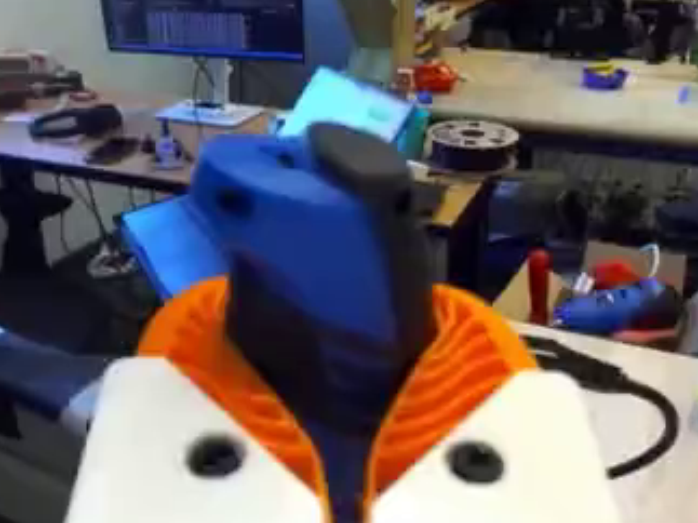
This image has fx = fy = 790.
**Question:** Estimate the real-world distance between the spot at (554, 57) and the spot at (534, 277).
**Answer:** Around 75.3 inches.

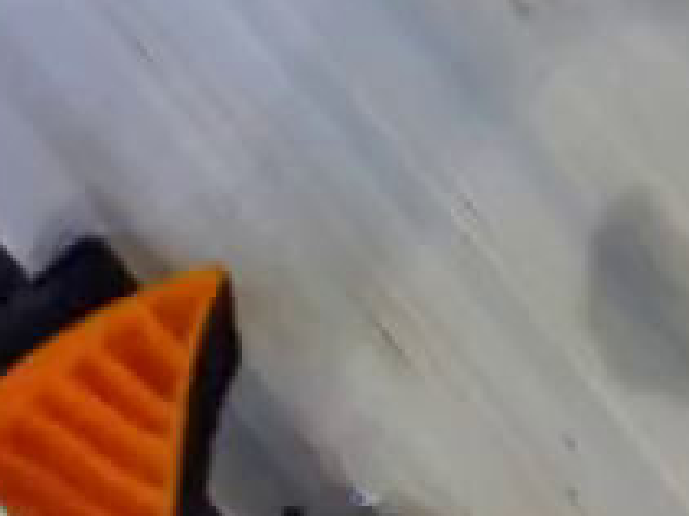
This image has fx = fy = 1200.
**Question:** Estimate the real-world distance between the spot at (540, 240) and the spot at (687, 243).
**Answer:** Around 2.1 inches.

